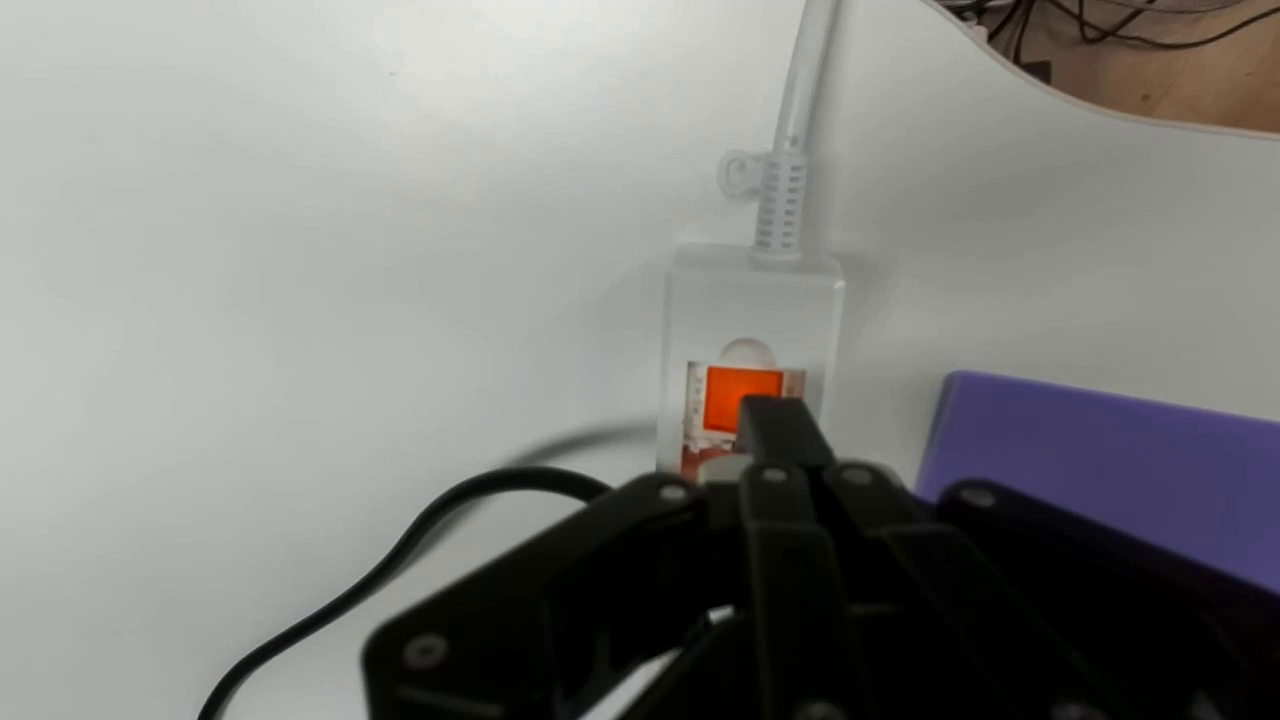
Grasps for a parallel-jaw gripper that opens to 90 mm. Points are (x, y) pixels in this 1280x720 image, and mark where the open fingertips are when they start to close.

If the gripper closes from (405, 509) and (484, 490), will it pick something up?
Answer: No

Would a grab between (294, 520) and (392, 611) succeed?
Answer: No

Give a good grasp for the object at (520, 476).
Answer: [[421, 460], [480, 523]]

